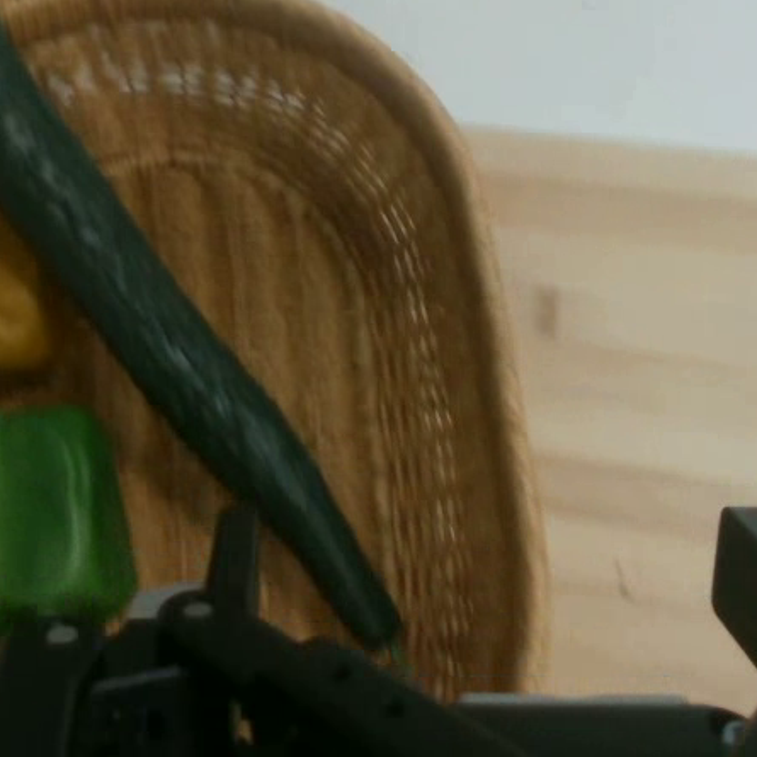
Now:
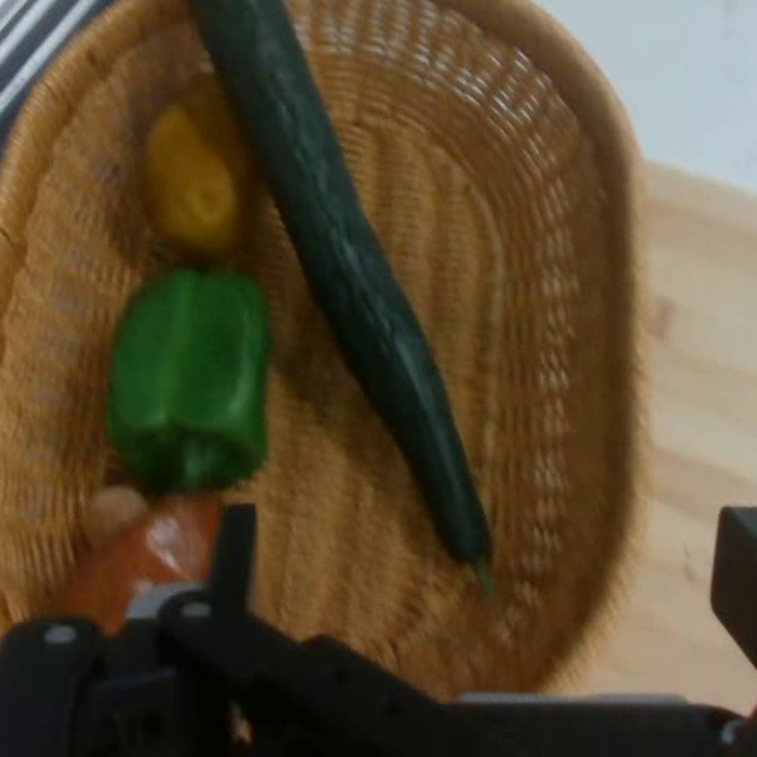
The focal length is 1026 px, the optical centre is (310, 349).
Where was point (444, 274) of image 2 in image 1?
[299, 320]
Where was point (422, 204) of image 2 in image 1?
[260, 244]
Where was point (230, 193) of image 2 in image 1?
[30, 298]
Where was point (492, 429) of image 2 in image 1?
[383, 485]
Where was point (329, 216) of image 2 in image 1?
[137, 313]
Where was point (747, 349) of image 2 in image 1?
[645, 327]
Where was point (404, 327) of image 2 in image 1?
[251, 416]
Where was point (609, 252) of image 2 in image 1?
[461, 277]
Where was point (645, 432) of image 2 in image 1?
[532, 496]
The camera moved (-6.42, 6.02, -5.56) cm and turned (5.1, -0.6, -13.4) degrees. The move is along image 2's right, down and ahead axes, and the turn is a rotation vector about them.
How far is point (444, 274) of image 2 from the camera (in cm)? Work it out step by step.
In image 1: (299, 320)
Lens distortion: small
Without the rotation = (299, 320) rotated by (-5.1, 0.6, 13.4) degrees = (306, 410)
Parallax in x = 306 − 444 = -138 px
Pixels from centre = 306 − 310 = -4 px
Depth = (focal length × move right − pixels from centre × move ahead) ÷ parallax = (1026 × (-6.42) − (-4) × (-5.56)) ÷ (-138) = (-6586.92 − 22.24) ÷ (-138) = -6609.16 ÷ (-138) = 47.9 cm
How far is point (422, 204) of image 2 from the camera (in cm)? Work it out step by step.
In image 1: (260, 244)
Lens distortion: small
Without the rotation = (260, 244) rotated by (-5.1, 0.6, 13.4) degrees = (286, 327)
Parallax in x = 286 − 422 = -136 px
Pixels from centre = 286 − 310 = -24 px
Depth = (focal length × move right − pixels from centre × move ahead) ÷ parallax = (1026 × (-6.42) − (-24) × (-5.56)) ÷ (-136) = (-6586.92 − 133.44) ÷ (-136) = -6720.36 ÷ (-136) = 49.4 cm
